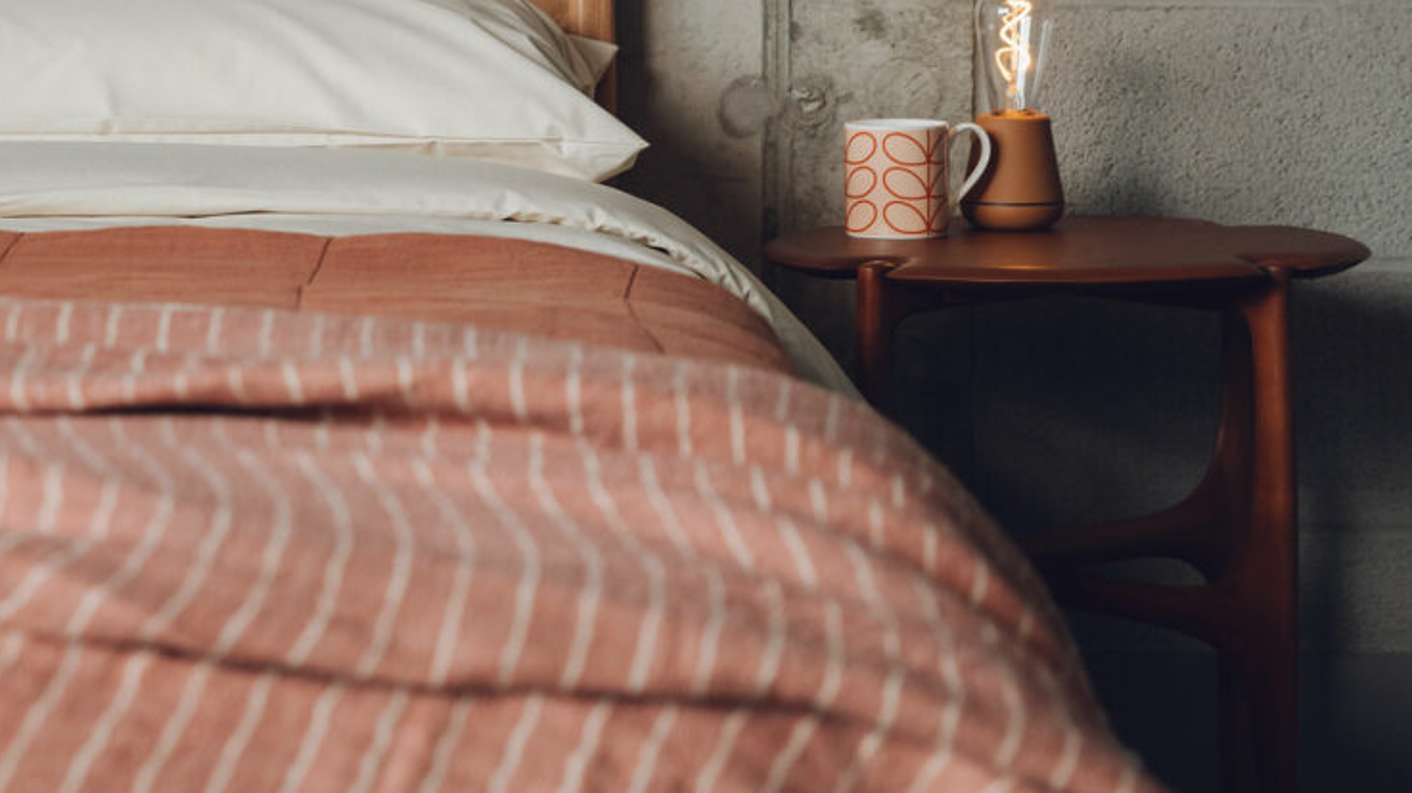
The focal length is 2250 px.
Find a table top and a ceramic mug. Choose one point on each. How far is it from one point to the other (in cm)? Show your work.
Table top: at (1077, 251), depth ≈ 166.4 cm
Ceramic mug: at (905, 177), depth ≈ 172.1 cm
Offset across the image ≈ 12.9 cm
Depth offset = 172.1 − 166.4 = 5.7 cm
Total distance = √(offset across the image² + depth offset²) = √(12.9² + 5.7²) = 14.1 cm
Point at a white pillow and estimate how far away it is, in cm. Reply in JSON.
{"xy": [148, 62], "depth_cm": 161.3}
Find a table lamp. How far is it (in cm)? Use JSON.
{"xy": [1014, 112], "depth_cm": 178.2}
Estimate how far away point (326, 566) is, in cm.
92.7
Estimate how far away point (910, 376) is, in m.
1.95
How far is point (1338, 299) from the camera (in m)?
1.90
